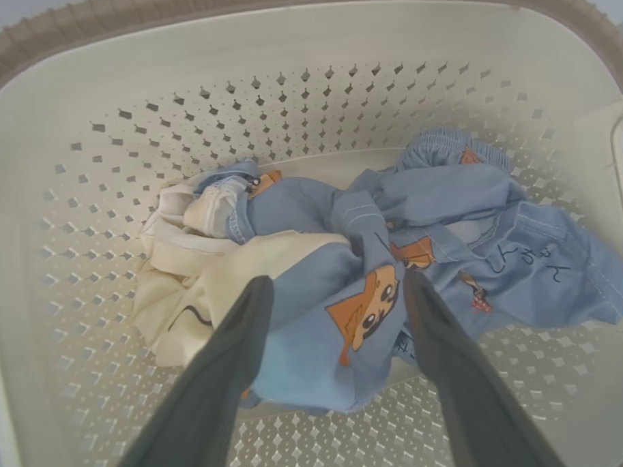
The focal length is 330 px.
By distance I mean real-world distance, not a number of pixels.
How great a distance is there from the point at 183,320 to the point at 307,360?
0.316 feet

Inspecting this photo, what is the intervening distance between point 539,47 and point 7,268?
0.252m

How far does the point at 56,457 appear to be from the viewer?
0.463 ft

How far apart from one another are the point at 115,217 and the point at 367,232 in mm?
146

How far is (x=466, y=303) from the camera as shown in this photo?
0.202m

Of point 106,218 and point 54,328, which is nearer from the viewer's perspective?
point 54,328

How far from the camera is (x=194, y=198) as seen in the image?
23.4cm

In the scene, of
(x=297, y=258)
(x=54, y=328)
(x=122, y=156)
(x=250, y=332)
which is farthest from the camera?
(x=122, y=156)

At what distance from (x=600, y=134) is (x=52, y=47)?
9.30 inches

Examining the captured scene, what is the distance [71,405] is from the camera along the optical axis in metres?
0.156

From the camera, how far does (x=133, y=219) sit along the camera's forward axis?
0.214 meters

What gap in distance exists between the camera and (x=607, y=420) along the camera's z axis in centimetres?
14.1

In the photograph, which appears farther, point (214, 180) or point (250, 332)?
point (214, 180)

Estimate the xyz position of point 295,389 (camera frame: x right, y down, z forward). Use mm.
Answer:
(-5, 54, 115)

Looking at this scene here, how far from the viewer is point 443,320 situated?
0.244 feet

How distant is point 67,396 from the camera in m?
0.156

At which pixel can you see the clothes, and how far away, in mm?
(458,215), 172 mm

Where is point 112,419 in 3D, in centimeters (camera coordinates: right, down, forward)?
(-10.0, 9.4, 17.4)
